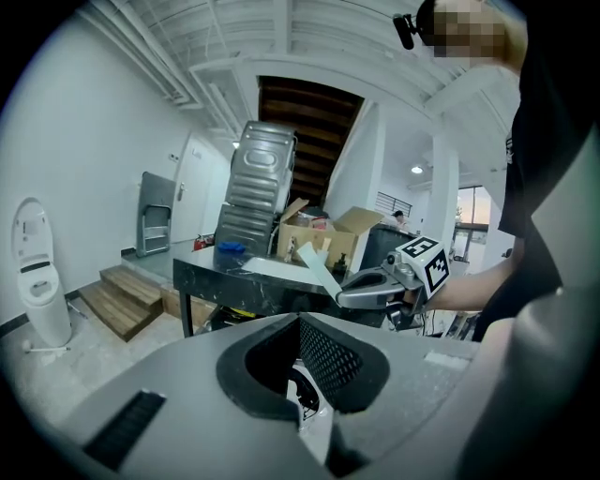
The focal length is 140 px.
The distance between the camera and the point at (187,237) comes out to 2.59m.
The camera is separated from the point at (353,172) by 1.63m.
When the point at (192,157) and the point at (344,202) are compared by distance to the camera, the closer is the point at (344,202).
The segment joining the point at (326,172) and the point at (344,202) has a length of 0.81m.
The camera sees the point at (326,172) at a depth of 2.25m.
The estimated depth of the point at (214,145) from the camera is 2.58m.
The depth of the point at (187,187) is 2.23m.
Taking depth into account, the point at (214,145) and the point at (353,172) are 3.08m apart.
